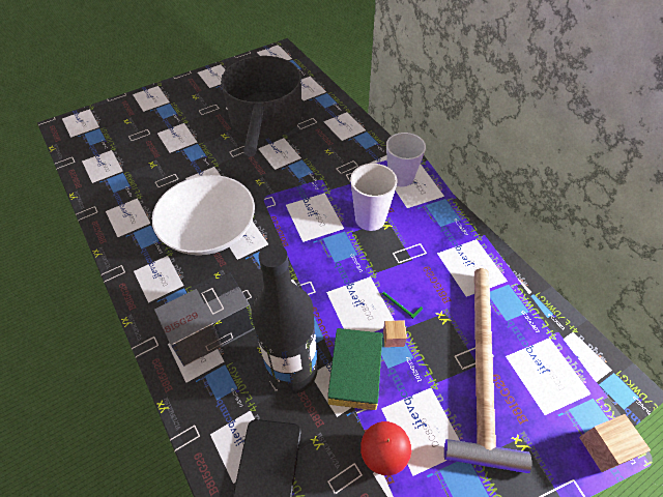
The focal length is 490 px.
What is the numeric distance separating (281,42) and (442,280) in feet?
2.673

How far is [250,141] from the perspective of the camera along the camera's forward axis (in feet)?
2.875

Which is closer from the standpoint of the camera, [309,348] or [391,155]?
[309,348]

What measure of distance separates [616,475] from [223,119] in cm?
97.6

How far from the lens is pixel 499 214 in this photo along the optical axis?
1.334m

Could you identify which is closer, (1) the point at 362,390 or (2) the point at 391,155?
(1) the point at 362,390

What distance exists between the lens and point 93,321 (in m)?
1.591

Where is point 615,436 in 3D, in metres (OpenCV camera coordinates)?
(0.373, 0.246, 0.638)

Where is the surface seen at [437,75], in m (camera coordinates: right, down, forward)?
(0.284, -0.464, 1.302)

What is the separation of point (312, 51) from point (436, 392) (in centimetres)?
219.5

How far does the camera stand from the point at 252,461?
0.661 meters

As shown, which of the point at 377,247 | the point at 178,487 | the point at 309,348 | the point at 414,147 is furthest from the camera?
the point at 178,487

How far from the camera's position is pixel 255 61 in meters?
1.092

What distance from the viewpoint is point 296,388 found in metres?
0.710

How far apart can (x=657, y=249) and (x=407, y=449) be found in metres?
0.694

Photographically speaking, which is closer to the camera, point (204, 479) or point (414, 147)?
point (204, 479)

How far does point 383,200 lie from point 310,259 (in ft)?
0.550

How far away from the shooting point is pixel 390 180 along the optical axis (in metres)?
0.866

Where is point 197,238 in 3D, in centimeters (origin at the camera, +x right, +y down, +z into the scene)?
(-24.6, -1.8, 89.5)

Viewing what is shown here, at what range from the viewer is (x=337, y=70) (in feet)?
7.927

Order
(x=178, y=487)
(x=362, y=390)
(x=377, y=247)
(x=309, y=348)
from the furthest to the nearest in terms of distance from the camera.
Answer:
(x=178, y=487) → (x=377, y=247) → (x=362, y=390) → (x=309, y=348)

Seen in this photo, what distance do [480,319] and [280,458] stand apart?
36.7 cm

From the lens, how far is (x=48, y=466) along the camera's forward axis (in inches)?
52.26
